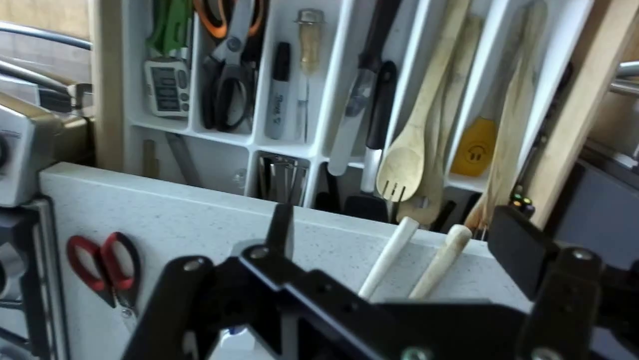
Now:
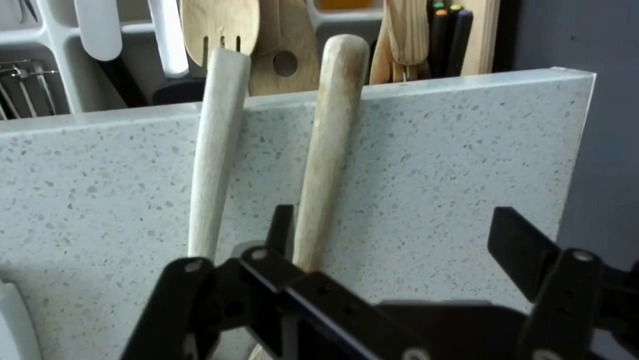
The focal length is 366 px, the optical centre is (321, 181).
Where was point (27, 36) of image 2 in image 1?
[304, 156]
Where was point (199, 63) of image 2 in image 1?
[380, 192]
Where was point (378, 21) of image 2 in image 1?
[480, 193]
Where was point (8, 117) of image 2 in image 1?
[272, 181]
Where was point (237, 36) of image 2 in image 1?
[404, 186]
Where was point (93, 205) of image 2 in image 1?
[328, 258]
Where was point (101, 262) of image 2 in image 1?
hidden
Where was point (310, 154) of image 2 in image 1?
[429, 268]
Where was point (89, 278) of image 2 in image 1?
hidden
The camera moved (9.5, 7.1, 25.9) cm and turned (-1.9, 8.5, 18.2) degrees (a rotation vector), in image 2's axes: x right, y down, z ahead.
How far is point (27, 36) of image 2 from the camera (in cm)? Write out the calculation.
Match in image 1: (304, 156)
Lens distortion: small
With the camera's turn undone = (304, 156) rotated by (1.9, -8.5, -18.2) degrees = (240, 159)
Shift in x = 240 − 27 = 213 px
Pixels from centre = 240 − 321 = -81 px
Depth = (focal length × move right − pixels from centre × move ahead) ÷ shift = (366 × 9.5 − (-81) × 25.9) ÷ 213 = (3477 − (-2097.9)) ÷ 213 = 5574.9 ÷ 213 = 26.2 cm
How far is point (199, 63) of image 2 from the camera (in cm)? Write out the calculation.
Match in image 1: (380, 192)
Lens distortion: small
With the camera's turn undone = (380, 192) rotated by (1.9, -8.5, -18.2) degrees = (325, 170)
Shift in x = 325 − 199 = 126 px
Pixels from centre = 325 − 321 = 4 px
Depth = (focal length × move right − pixels from centre × move ahead) ÷ shift = (366 × 9.5 − 4 × 25.9) ÷ 126 = (3477 − 103.6) ÷ 126 = 3373.4 ÷ 126 = 26.8 cm
